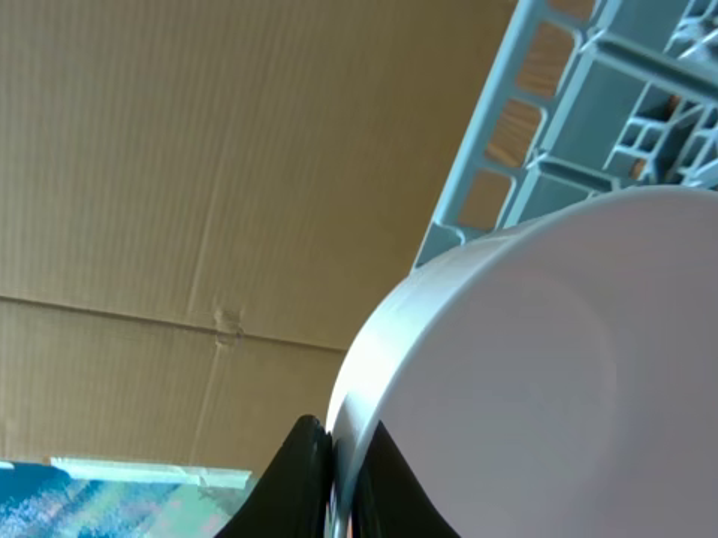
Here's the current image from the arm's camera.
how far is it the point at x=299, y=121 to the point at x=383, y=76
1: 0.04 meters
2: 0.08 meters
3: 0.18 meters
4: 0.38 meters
2
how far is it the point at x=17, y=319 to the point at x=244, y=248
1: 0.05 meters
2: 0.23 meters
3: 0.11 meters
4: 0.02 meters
2
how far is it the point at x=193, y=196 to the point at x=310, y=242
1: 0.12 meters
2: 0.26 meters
1
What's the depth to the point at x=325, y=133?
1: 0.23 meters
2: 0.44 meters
2
